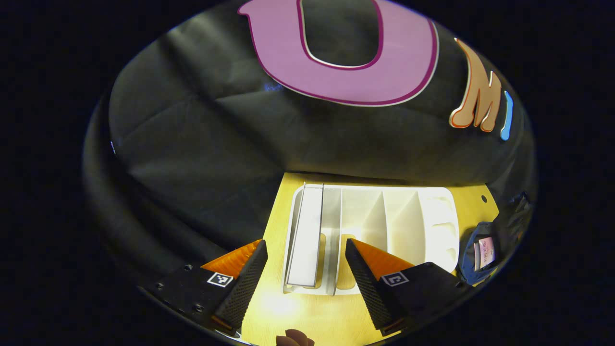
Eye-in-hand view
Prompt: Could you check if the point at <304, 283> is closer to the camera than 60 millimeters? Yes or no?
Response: no

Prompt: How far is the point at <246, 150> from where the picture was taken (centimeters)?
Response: ~37.1 centimeters

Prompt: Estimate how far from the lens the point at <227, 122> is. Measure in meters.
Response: ~0.301 meters

